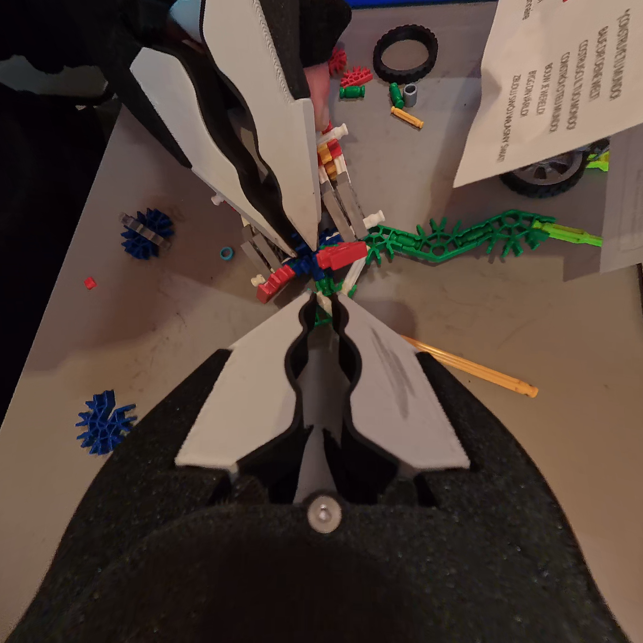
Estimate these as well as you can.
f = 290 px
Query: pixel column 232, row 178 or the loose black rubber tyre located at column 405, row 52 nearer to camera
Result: Pixel column 232, row 178
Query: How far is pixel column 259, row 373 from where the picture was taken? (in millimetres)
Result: About 86 millimeters
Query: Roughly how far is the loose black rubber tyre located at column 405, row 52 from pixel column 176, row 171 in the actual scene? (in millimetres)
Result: About 189 millimeters
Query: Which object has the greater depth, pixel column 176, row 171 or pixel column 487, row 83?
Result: Pixel column 176, row 171
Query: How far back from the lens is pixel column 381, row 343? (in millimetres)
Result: About 99 millimeters
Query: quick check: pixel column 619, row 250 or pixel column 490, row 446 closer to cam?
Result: Pixel column 490, row 446
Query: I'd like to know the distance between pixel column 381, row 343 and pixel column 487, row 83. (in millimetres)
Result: About 89 millimeters
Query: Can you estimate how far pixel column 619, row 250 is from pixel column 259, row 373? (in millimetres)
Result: About 156 millimeters
